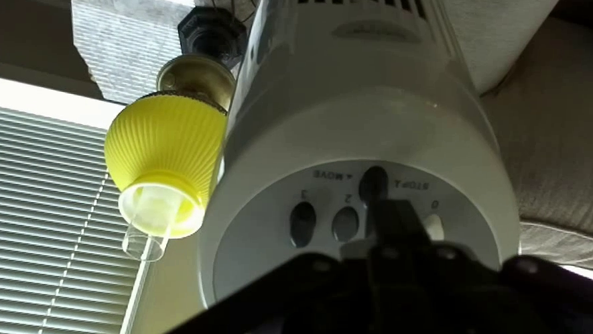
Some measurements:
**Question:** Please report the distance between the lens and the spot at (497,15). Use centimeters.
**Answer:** Somewhere near 76.0 centimeters.

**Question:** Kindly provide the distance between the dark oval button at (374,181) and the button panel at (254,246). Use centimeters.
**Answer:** Looks like 6.0 centimeters.

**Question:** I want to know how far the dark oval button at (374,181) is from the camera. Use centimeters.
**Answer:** Somewhere near 19.4 centimeters.

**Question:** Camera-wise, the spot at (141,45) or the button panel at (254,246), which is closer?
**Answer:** The button panel at (254,246) is nearer.

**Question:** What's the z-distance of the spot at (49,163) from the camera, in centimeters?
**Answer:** It's 104.5 centimeters away.

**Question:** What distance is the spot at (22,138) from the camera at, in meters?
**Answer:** About 1.070 meters from the camera.

